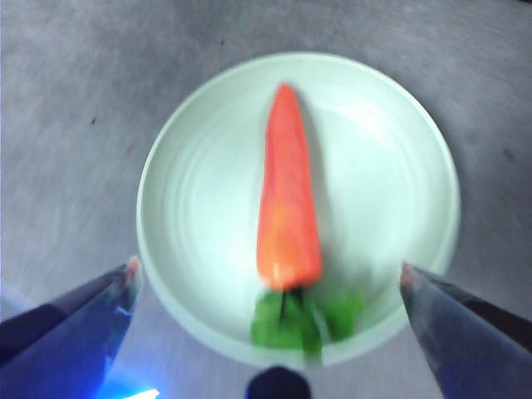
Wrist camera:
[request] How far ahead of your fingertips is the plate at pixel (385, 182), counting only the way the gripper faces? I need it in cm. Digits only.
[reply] 11.3
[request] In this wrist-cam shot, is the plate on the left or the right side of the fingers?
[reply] right
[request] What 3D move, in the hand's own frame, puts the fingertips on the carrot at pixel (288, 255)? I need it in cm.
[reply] 0.9 right, 3.2 down, 6.7 forward
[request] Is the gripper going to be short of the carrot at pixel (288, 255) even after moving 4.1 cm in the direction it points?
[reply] yes
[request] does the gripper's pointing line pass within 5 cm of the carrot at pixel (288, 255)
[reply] yes
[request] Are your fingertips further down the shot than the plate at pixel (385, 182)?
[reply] yes
